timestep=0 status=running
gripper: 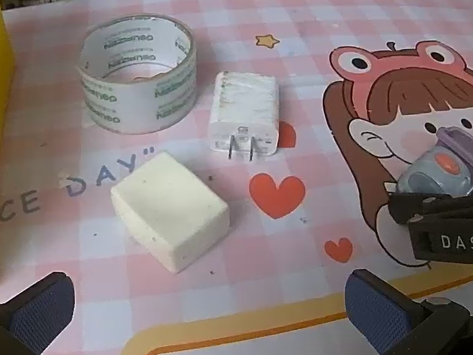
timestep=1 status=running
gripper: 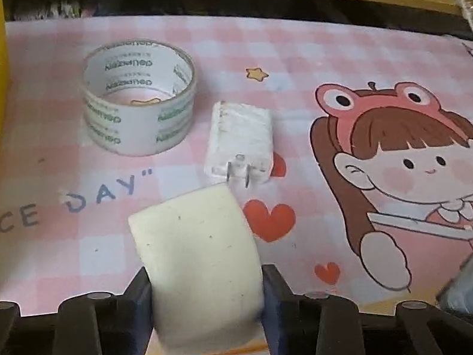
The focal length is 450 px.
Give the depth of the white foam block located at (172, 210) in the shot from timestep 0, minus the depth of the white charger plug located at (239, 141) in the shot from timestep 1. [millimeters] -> -66 mm
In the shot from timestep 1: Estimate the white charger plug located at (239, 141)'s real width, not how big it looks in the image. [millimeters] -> 43 mm
